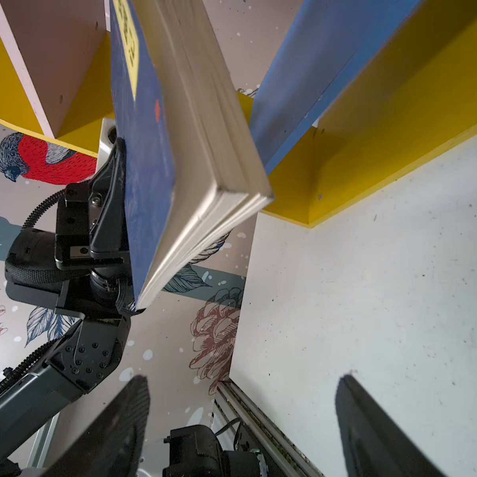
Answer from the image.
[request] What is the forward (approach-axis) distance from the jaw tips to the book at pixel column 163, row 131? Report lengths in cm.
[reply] 4.5
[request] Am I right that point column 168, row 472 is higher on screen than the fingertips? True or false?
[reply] false
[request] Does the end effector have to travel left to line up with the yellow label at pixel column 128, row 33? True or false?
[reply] true
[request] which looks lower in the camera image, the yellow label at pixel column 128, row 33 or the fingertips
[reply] the fingertips
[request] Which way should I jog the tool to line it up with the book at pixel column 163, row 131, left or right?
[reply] left
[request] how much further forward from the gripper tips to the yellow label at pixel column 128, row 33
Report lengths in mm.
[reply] 102
